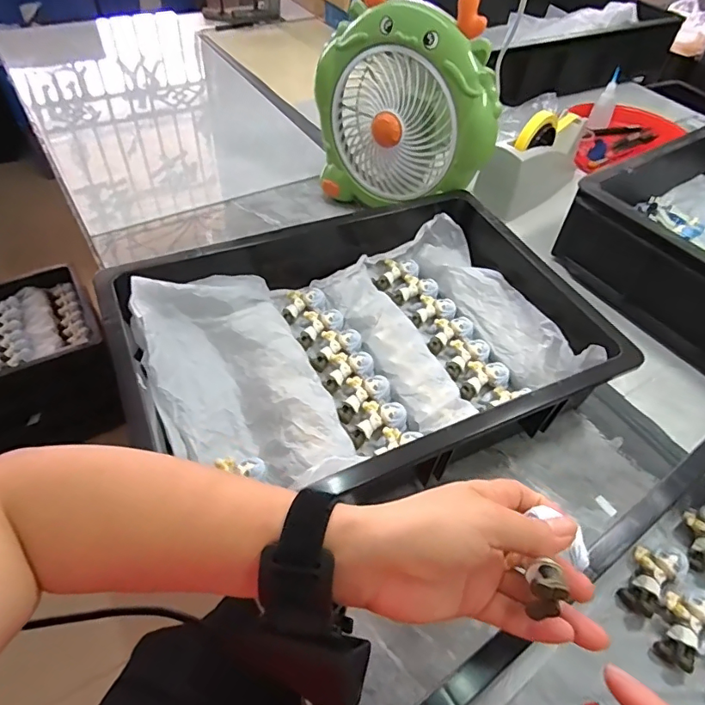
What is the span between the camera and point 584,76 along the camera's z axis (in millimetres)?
991

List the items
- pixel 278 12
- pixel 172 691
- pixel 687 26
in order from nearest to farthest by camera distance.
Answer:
pixel 172 691 → pixel 278 12 → pixel 687 26

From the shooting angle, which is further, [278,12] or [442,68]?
[278,12]

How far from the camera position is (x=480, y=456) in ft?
1.561

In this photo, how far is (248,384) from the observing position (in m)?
0.480

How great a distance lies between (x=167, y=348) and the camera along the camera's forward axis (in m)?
0.469

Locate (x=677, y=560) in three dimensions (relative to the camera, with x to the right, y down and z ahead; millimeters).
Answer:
(263, 168, 392)

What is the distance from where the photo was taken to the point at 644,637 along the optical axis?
1.243 ft

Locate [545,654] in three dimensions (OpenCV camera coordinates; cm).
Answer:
(13.7, 21.4, 34.5)

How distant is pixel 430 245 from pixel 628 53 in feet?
2.548

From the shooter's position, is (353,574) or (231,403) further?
(231,403)

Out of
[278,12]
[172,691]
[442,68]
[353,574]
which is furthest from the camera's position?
[278,12]

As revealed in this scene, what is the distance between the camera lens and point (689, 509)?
0.430 metres

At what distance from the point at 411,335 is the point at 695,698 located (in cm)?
37.0

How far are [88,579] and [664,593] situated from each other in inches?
16.09

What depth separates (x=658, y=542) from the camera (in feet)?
1.372

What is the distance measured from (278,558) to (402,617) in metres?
0.070

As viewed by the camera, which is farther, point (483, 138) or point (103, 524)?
point (483, 138)

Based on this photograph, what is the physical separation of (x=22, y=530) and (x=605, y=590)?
40.9 cm

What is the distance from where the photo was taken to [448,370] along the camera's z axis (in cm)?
52.2

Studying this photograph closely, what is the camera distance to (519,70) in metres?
0.919

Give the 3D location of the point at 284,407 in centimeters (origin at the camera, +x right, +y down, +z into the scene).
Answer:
(-6.3, 5.0, 45.6)

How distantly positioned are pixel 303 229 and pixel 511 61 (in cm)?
64.3
